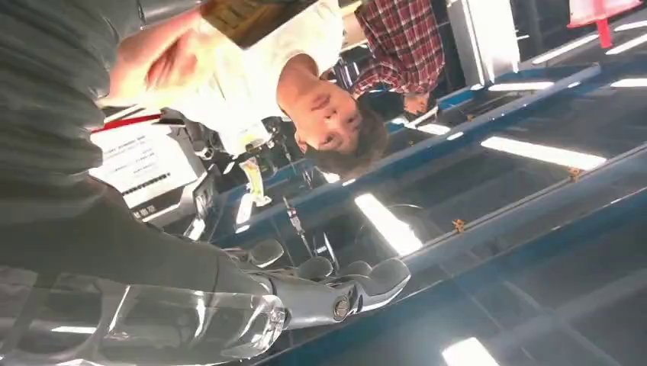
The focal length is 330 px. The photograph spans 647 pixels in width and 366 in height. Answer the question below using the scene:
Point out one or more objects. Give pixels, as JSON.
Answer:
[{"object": "card", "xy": [247, 15]}]

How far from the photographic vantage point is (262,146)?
2.121 metres
